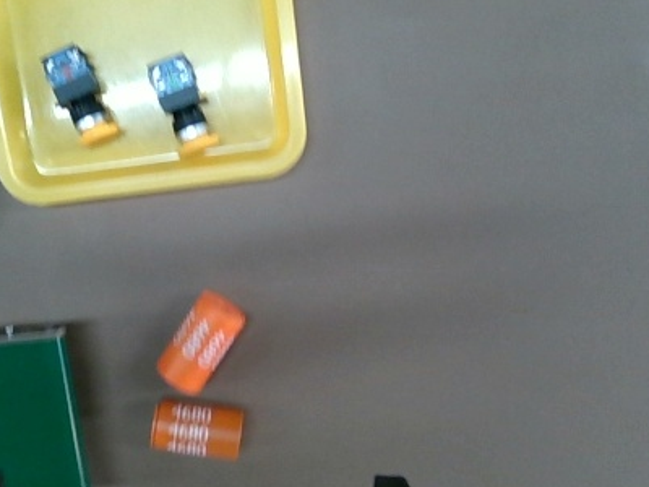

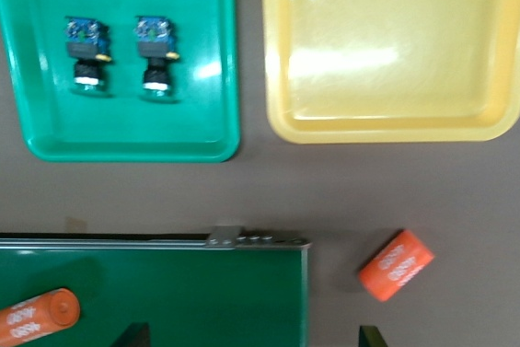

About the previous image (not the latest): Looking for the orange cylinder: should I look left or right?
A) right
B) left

B

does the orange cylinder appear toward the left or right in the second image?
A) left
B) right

A

